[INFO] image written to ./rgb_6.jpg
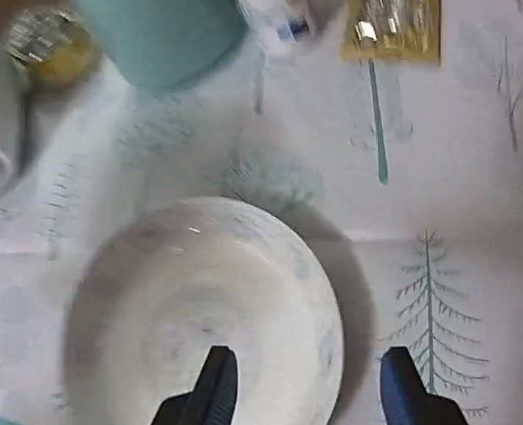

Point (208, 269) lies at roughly 11 inches from the camera.
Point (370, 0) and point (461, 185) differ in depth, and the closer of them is point (461, 185).
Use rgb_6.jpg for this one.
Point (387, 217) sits 10 inches from the camera.
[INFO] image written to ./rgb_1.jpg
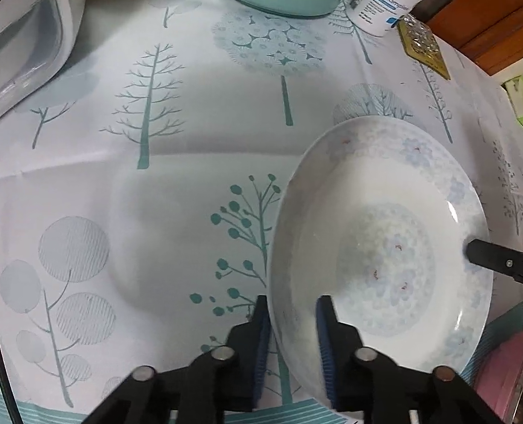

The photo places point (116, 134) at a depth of 5 inches.
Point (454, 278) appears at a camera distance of 6 inches.
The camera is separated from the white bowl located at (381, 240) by 6 inches.
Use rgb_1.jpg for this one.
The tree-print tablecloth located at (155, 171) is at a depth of 5 inches.
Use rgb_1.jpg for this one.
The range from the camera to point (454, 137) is 8 inches.
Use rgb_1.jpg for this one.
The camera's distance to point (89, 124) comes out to 5 inches.
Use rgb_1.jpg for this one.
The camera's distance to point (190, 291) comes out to 5 inches.
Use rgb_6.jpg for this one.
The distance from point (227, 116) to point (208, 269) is 5 inches.
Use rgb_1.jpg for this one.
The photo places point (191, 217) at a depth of 5 inches.
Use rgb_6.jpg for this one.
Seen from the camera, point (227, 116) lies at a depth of 13 inches.
